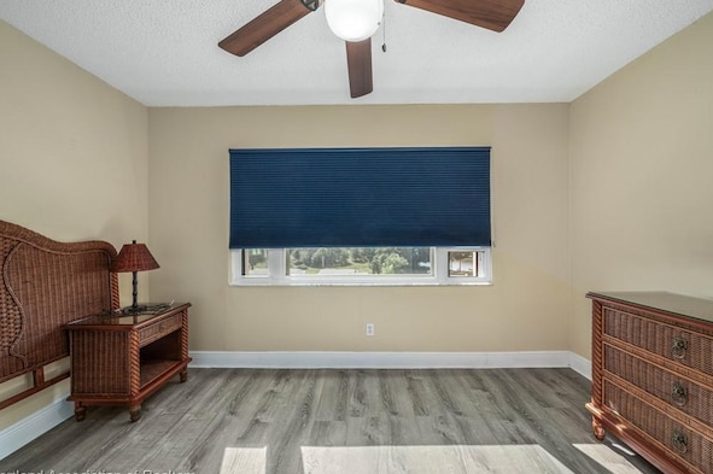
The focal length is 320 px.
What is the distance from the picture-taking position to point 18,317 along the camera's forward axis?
1.96 metres

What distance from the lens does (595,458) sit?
1.83m

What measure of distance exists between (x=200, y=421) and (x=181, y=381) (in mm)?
722

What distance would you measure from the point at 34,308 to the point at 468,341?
10.7 feet

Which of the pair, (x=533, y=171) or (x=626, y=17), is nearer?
(x=626, y=17)

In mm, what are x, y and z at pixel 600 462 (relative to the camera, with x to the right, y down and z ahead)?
(1377, 1272, 1803)

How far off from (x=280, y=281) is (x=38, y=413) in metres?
1.81

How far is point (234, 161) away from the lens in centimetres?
307

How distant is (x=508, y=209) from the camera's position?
3035mm

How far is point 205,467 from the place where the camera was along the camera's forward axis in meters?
1.82

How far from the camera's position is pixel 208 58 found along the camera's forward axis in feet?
7.45

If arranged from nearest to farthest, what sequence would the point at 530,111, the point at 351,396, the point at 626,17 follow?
the point at 626,17
the point at 351,396
the point at 530,111

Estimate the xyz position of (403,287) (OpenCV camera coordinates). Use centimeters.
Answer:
(45, 48, 307)

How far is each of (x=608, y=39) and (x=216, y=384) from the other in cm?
384

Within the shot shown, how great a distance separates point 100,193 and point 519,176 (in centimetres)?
362

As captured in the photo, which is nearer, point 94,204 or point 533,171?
point 94,204

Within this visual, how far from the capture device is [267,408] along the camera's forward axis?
2.40 meters

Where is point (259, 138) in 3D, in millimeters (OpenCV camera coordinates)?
(-922, -951, 3107)

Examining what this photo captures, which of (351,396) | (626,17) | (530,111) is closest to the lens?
(626,17)

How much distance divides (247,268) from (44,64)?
2.05 meters

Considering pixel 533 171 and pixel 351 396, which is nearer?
pixel 351 396

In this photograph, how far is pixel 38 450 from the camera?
78.2 inches

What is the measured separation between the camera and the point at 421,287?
3.06m
